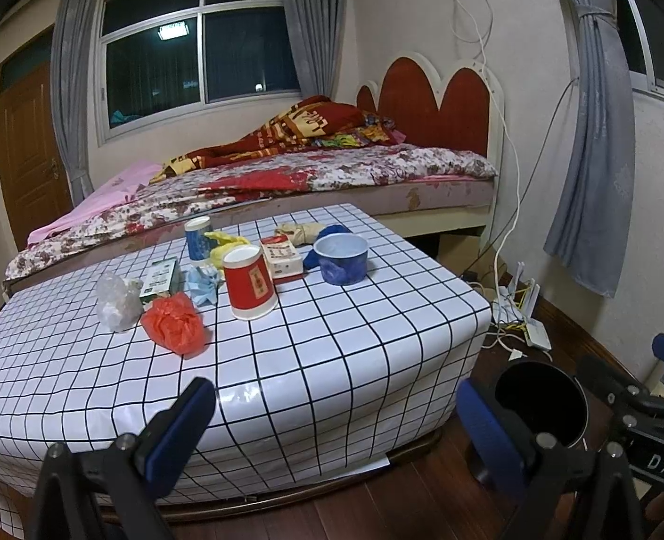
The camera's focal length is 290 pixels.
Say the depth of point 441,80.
Looks like 1.148 m.

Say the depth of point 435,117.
Looks like 1.259 m.

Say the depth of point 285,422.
Looks like 0.269 m.

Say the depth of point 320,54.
Looks like 1.760 m.

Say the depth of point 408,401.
Looks like 0.363 m.

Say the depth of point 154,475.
Looks like 0.056 m.

